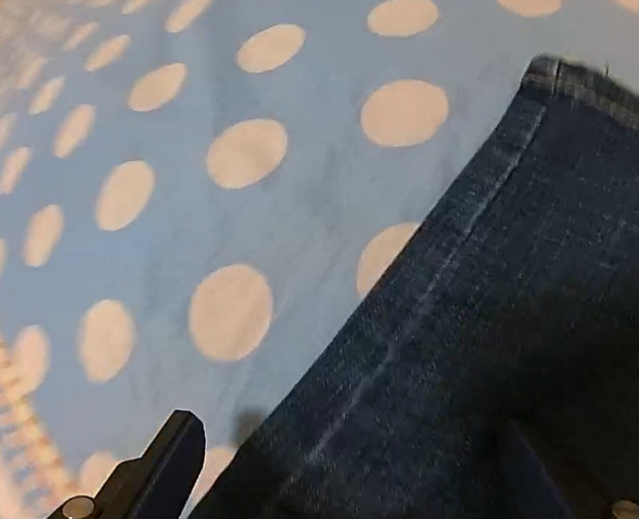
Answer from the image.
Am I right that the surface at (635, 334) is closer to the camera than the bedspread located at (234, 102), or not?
Yes
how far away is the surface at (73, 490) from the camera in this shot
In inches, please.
5.7
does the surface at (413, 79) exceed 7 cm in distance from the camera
Yes
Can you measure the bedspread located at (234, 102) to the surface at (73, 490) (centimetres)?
17.8
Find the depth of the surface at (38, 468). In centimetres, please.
15.5
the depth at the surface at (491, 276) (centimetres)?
12.2
